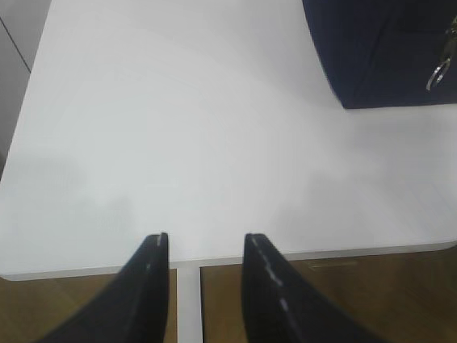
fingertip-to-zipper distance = 13.4 inches
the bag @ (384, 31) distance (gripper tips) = 11.6 inches
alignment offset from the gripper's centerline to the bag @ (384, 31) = right: 5.9 inches, up: 2.0 inches
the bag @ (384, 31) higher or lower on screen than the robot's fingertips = higher
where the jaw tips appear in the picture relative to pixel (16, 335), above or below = above
